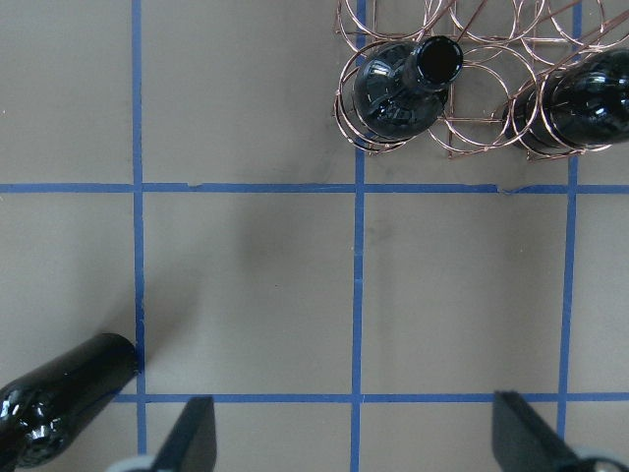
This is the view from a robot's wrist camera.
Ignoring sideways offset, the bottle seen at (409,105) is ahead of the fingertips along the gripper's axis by 17.2 centimeters.
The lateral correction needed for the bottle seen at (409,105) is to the right.
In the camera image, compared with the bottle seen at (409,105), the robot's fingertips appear lower.
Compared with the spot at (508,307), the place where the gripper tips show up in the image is lower.
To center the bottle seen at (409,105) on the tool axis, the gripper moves 5.2 centimeters to the right and 13.5 centimeters up.
